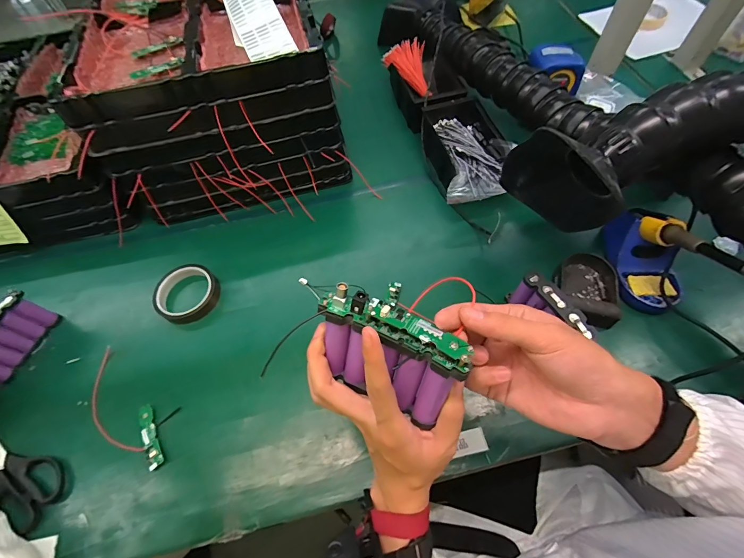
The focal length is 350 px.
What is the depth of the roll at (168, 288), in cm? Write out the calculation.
Endpoints: (152, 296), (220, 295)
Physical size ≈ 10.4 cm
Size in the image = √((220 - 152)² + (296 - 295)²) = 68 px
Distance = focal length · physical size / size in the image = 350 · 10.4 / 68 = 53.5 cm
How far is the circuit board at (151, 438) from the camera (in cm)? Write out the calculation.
Endpoints: (143, 406), (157, 468)
Physical size ≈ 8.0 cm
Size in the image = √((157 - 143)² + (468 - 406)²) = 64 px
Distance = focal length · physical size / size in the image = 350 · 8.0 / 64 = 43.8 cm
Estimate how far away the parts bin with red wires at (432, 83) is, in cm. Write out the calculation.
Endpoints: (396, 44), (442, 102)
Physical size ≈ 15.3 cm
Size in the image = √((442 - 396)² + (102 - 44)²) = 74 px
Distance = focal length · physical size / size in the image = 350 · 15.3 / 74 = 72.4 cm
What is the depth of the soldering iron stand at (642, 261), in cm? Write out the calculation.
Endpoints: (642, 209), (642, 313)
Physical size ≈ 14.6 cm
Size in the image = 313 - 209 = 104 px
Distance = focal length · physical size / size in the image = 350 · 14.6 / 104 = 49.1 cm
